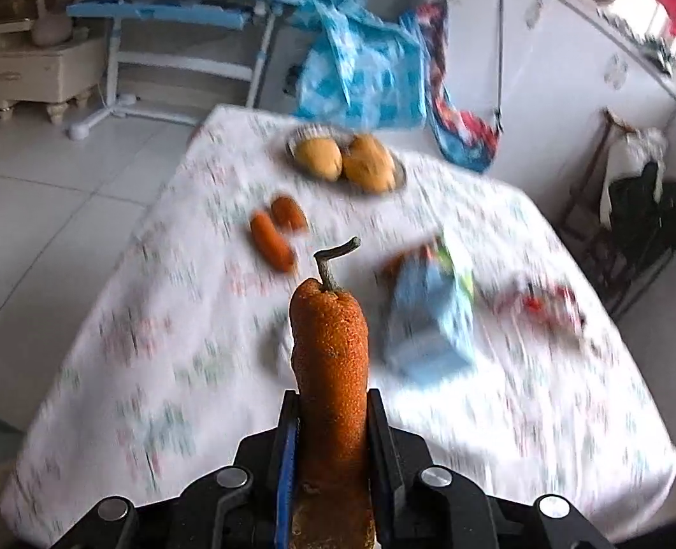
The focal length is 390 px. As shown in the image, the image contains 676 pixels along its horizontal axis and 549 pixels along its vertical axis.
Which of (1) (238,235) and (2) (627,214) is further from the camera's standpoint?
(2) (627,214)

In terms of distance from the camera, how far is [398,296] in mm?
267

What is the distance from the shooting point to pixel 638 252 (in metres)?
1.067

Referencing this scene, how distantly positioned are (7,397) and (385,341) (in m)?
0.677

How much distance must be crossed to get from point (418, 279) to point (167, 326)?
168mm

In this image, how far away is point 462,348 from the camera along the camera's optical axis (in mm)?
229

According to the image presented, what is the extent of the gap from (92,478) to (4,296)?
0.775 m

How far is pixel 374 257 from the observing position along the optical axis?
34.5 centimetres

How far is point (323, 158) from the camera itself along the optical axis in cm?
40.7

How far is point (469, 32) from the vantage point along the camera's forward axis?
3.594ft

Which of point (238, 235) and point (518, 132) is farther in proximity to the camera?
point (518, 132)

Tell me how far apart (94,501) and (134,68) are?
167.5cm

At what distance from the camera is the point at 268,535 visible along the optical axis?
2.33 inches

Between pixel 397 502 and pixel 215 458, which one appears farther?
pixel 215 458

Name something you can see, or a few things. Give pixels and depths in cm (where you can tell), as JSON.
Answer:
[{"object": "floral tablecloth", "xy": [202, 348], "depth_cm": 21.6}, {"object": "blue carton", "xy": [431, 316], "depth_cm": 23.2}, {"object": "red wrapper", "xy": [546, 300], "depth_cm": 30.5}, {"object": "stem", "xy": [327, 272]}]

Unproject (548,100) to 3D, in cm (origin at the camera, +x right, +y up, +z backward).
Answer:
(79.7, 67.4, -123.2)

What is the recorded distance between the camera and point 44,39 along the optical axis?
935 mm

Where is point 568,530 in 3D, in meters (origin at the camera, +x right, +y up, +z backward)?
(0.042, -0.045, -0.051)
